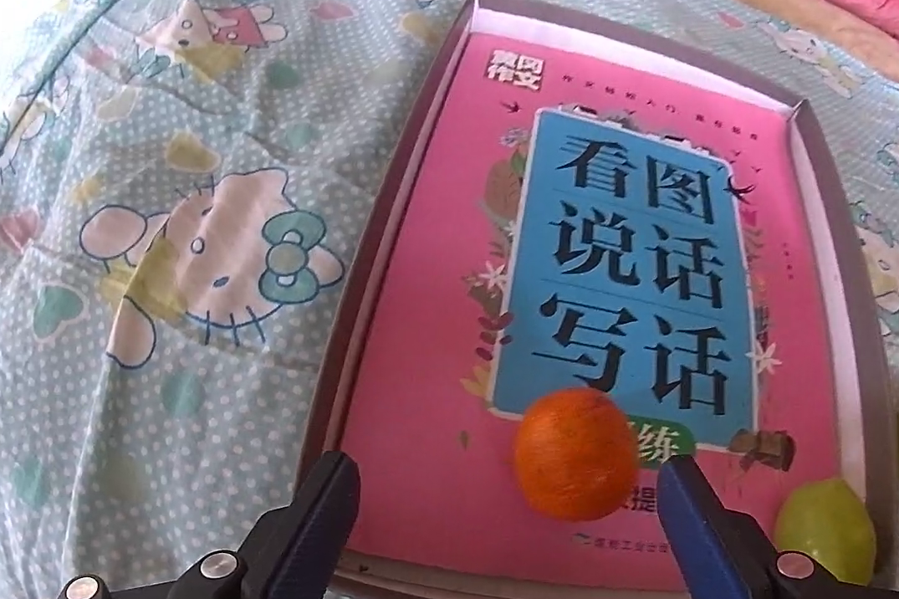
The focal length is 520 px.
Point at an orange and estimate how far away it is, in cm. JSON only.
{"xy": [576, 453], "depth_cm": 14.6}
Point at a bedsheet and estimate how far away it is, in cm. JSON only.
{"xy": [107, 261], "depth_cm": 17.1}
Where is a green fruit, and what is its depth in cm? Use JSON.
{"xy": [823, 521], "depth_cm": 15.3}
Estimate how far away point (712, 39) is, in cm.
35.6
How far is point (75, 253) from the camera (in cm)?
16.8
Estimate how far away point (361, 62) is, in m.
0.25
